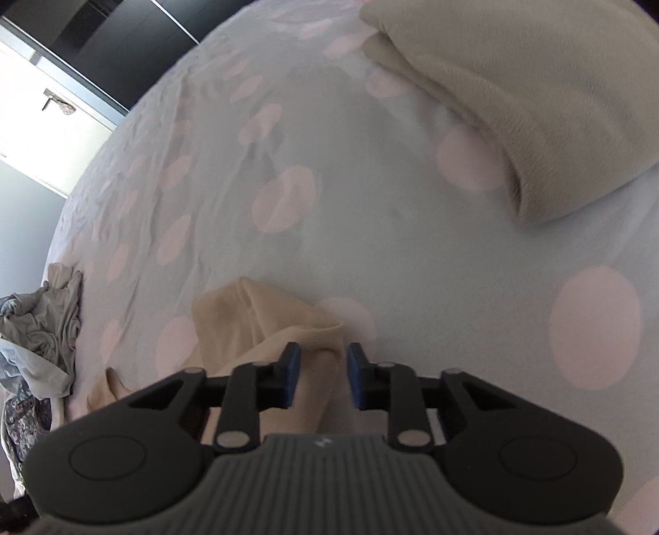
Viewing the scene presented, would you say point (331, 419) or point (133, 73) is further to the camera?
point (133, 73)

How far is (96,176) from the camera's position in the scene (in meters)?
0.84

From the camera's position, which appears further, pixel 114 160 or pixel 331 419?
pixel 114 160

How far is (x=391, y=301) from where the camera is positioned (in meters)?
0.20

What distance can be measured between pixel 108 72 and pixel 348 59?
223.1cm

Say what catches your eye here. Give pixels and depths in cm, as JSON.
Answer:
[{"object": "folded beige fleece", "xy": [515, 83], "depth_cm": 14.7}]

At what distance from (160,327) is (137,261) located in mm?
148

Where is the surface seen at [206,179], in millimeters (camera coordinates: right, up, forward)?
(-159, 132, 375)

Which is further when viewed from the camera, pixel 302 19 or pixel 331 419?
pixel 302 19

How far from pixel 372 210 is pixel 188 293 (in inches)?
8.30

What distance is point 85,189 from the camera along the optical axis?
88.3 cm

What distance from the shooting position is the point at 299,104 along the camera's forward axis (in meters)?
0.34

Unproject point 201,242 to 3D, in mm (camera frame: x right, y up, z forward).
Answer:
(-142, 41, 328)

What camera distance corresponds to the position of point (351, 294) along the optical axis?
0.714 ft

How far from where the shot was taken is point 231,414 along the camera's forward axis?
0.07 metres

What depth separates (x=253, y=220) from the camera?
29.6cm

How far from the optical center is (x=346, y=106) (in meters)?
0.30

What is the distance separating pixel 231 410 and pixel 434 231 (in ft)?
0.59
